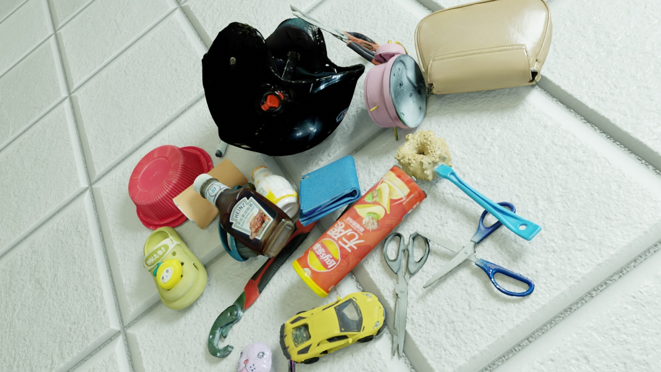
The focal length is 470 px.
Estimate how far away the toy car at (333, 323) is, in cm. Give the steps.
Edges: (281, 347), (383, 308)
True size parallel to the image plane ≈ 15.4 cm
Apparent size = √((383 − 281)² + (347 − 308)²) = 109 px
Depth = focal length × true size / apparent size = 470 × 15.4 / 109 = 66.4 cm
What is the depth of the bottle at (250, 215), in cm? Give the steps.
Edges: (194, 179), (287, 243)
True size parallel to the image plane ≈ 18.0 cm
Apparent size = √((287 − 194)² + (243 − 179)²) = 113 px
Depth = focal length × true size / apparent size = 470 × 18.0 / 113 = 74.9 cm
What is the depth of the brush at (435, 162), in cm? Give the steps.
Edges: (402, 145), (540, 230)
True size parallel to the image plane ≈ 23.3 cm
Apparent size = √((540 − 402)² + (230 − 145)²) = 162 px
Depth = focal length × true size / apparent size = 470 × 23.3 / 162 = 67.6 cm
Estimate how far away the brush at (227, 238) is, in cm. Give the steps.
Edges: (235, 186), (239, 261)
True size parallel to the image plane ≈ 12.9 cm
Apparent size = √((239 − 235)² + (261 − 186)²) = 75 px
Depth = focal length × true size / apparent size = 470 × 12.9 / 75 = 80.8 cm
